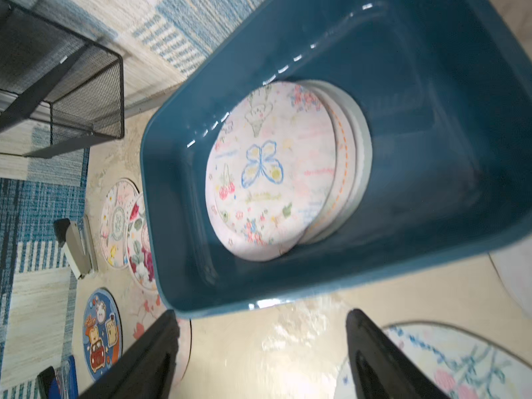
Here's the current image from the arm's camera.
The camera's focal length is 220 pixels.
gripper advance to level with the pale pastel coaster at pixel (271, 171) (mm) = 194
